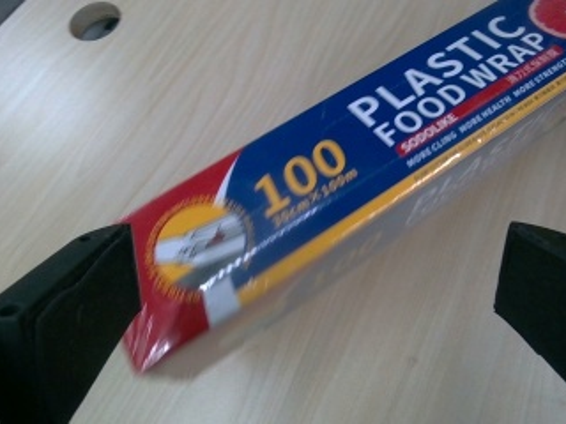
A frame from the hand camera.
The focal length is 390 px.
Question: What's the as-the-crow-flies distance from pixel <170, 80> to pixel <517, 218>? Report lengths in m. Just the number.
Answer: 0.279

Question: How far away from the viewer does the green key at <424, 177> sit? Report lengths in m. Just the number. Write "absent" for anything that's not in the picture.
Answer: absent

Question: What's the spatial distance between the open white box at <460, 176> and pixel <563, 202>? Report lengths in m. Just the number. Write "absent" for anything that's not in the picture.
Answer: absent

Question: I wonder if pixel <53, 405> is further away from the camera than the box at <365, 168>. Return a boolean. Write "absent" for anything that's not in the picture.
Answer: false

